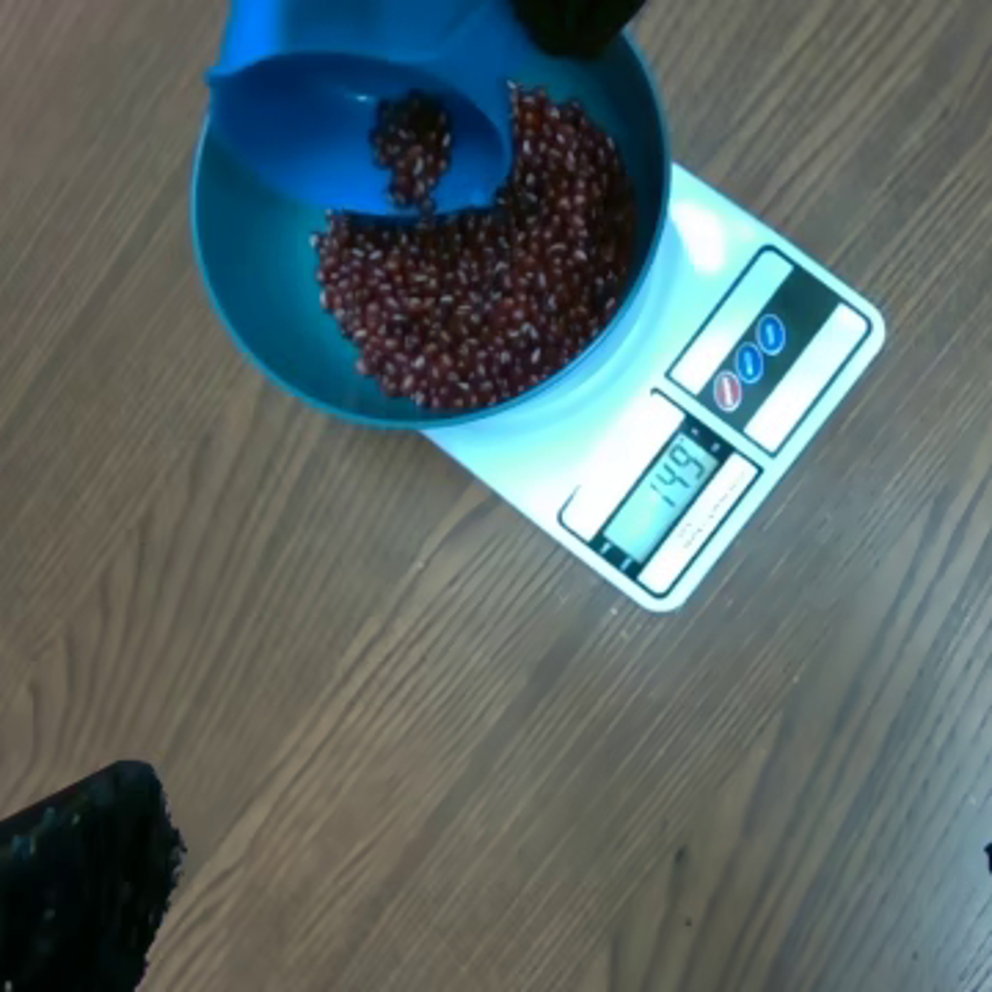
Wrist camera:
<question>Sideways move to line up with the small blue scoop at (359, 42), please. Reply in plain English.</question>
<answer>6.4cm to the left to line up with the small blue scoop at (359, 42).</answer>
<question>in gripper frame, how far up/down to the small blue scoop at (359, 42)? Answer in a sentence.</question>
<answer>The TCP, moving up or down in the gripper frame to center on the small blue scoop at (359, 42), needs to go 7.7cm up.</answer>
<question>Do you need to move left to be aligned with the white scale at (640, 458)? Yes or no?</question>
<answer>No.</answer>
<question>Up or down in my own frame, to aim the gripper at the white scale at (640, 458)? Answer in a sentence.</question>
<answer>In gripper coordinates, pointing straight at the white scale at (640, 458) requires the gripper to move down.</answer>
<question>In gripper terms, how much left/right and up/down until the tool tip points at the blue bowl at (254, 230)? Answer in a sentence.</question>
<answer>Go 13.3cm to the left and 1.6cm up.</answer>
